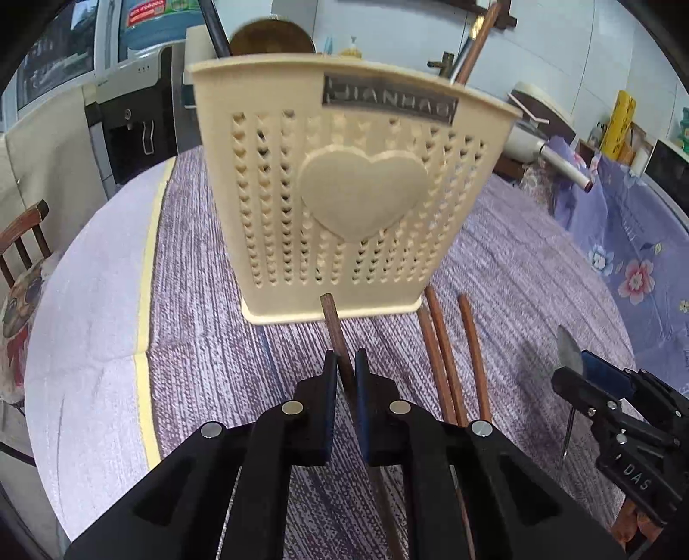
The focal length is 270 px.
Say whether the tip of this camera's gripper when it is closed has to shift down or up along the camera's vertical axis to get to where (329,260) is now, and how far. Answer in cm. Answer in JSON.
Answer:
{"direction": "up", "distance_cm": 5.0}

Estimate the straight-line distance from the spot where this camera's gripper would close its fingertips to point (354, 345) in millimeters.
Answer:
40

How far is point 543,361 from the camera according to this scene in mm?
176

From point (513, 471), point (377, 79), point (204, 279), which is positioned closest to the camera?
point (513, 471)

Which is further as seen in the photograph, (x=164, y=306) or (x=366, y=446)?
(x=164, y=306)

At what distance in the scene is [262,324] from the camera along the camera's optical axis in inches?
6.63

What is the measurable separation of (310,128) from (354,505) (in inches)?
6.81

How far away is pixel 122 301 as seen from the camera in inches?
6.25

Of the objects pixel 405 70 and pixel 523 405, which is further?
pixel 523 405

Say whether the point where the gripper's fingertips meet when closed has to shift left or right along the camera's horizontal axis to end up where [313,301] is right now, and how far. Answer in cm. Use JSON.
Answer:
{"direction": "left", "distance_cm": 2.0}

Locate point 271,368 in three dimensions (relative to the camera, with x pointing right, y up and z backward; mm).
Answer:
(-45, -48, -151)

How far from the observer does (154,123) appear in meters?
0.442

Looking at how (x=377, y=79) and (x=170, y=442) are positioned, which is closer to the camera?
(x=377, y=79)

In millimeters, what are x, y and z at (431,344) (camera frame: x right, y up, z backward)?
(60, -38, -173)

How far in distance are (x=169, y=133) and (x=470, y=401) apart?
0.789m

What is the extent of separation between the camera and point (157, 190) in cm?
26.1

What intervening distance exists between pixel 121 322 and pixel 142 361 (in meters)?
0.044

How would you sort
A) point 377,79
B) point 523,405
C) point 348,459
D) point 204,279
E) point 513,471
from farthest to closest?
point 204,279 → point 523,405 → point 348,459 → point 377,79 → point 513,471

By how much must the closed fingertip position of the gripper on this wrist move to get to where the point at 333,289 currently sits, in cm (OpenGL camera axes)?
(-0.7, 3.4, -2.9)

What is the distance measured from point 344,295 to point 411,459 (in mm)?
119

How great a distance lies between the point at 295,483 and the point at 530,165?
34.52 inches

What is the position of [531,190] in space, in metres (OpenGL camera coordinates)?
(0.551, 0.292, -0.600)

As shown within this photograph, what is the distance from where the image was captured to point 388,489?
0.111 metres

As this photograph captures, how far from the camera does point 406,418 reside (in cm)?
7.0

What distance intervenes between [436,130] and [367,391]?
4.04 inches

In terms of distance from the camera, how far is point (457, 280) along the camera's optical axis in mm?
223

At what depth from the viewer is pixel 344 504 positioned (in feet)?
0.342
